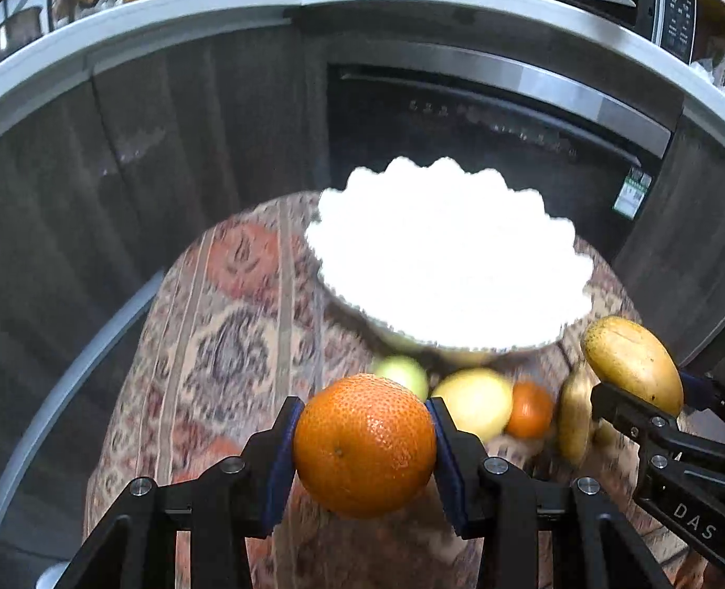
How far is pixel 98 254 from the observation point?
311 millimetres

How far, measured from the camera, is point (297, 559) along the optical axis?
15.8 centimetres

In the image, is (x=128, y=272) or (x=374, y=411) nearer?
(x=374, y=411)

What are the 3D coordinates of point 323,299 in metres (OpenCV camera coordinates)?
(-0.038, 0.005, 0.319)

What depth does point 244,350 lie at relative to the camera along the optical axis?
27.5 centimetres

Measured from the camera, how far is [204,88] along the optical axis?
0.35 metres

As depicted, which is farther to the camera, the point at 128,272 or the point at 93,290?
the point at 128,272

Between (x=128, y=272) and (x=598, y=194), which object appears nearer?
(x=128, y=272)

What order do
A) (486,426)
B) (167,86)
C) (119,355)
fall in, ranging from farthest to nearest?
1. (119,355)
2. (167,86)
3. (486,426)

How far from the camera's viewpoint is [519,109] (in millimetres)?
394

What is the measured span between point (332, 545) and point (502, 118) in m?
0.56

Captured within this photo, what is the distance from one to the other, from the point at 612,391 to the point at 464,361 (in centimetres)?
12.0

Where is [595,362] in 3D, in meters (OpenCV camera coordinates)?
(0.118, 0.032, 0.129)

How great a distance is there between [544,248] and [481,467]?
326 mm

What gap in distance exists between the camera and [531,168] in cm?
44.7

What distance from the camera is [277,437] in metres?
0.09

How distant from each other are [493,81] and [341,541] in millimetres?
576

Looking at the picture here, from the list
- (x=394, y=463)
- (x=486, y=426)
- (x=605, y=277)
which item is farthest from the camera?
(x=605, y=277)

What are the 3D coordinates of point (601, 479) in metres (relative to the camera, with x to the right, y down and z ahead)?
(0.206, 0.151, 0.183)

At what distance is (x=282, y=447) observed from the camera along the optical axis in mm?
82

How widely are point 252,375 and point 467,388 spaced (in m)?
0.17

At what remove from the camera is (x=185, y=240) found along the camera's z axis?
17.69 inches

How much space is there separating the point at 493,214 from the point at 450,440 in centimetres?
35.0
